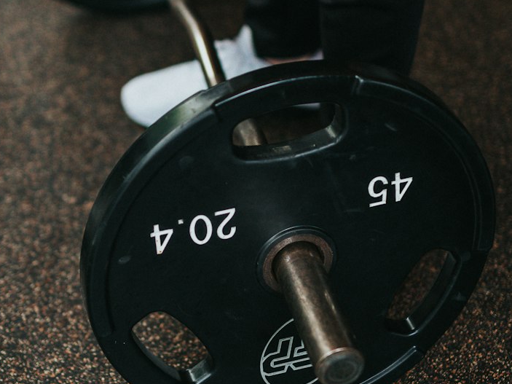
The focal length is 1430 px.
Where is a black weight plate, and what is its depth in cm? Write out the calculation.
Location: (258, 197)
Edge pixels: (92, 321), (478, 151)
Size in pixels = √((478 − 92)² + (321 − 151)²) = 422 px
True size ≈ 42.4 cm
Depth = focal length × true size / size in pixels = 1430 × 42.4 / 422 = 143.7 cm
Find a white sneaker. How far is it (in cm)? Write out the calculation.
Location: (186, 79)
Edge pixels: (122, 107), (321, 55)
Size in pixels = √((321 − 122)² + (107 − 55)²) = 206 px
True size ≈ 28.2 cm
Depth = focal length × true size / size in pixels = 1430 × 28.2 / 206 = 195.8 cm
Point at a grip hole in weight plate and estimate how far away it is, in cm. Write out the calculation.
Location: (293, 131)
Edge pixels: (234, 146), (344, 118)
Size in pixels = √((344 − 234)² + (146 − 118)²) = 114 px
True size ≈ 14.7 cm
Depth = focal length × true size / size in pixels = 1430 × 14.7 / 114 = 184.4 cm
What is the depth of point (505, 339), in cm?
169.9
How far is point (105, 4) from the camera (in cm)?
218.0
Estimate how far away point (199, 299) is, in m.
1.46
